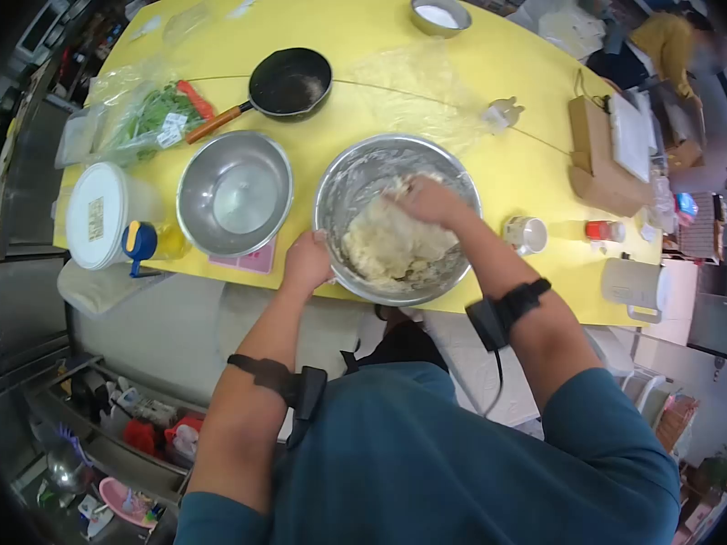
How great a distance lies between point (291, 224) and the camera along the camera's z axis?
559 mm

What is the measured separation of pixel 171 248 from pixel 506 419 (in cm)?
96.2

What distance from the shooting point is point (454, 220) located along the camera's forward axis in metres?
0.38

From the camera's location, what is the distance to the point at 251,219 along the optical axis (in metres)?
0.54

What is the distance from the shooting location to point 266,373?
0.29 meters

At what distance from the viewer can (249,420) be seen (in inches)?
10.07

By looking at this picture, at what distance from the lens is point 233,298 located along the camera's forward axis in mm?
676

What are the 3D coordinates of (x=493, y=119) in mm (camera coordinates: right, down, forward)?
(323, -386, 571)

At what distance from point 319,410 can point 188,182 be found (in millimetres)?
454

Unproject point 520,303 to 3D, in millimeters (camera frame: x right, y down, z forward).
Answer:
(190, 38, 298)

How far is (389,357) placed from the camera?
123.3 cm

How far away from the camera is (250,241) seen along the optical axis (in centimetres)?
49.2

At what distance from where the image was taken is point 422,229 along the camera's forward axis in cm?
49.7

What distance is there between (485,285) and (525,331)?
3.60 inches

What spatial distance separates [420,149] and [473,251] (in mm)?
266

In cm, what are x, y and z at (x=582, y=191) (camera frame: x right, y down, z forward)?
(63.3, -23.7, 60.1)

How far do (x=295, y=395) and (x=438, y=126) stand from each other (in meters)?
0.60
